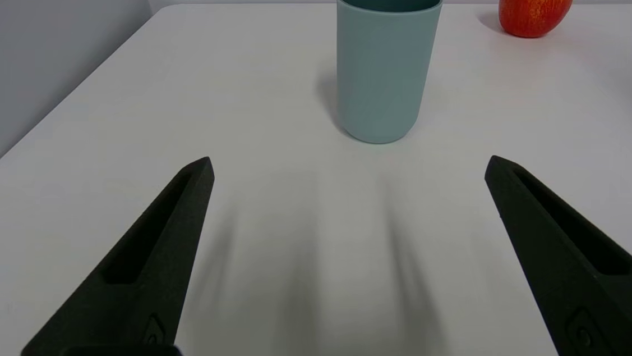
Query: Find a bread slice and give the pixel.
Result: No bread slice visible.
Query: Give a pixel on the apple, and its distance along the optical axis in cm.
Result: 535,4, 42.0 cm
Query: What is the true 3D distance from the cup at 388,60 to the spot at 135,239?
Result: Around 20.1 cm.
